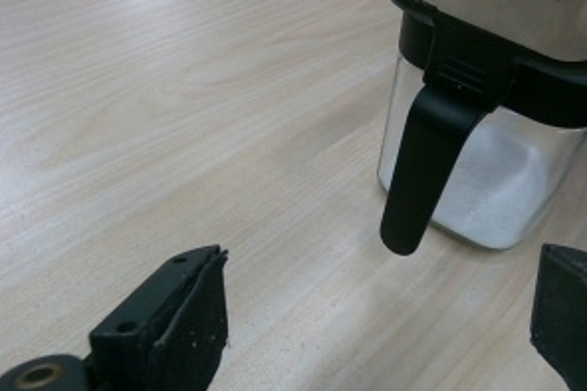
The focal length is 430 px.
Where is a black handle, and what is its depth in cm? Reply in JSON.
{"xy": [445, 116], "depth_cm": 11.9}
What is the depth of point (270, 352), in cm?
14.6
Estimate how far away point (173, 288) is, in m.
0.08
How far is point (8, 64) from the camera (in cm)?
23.7
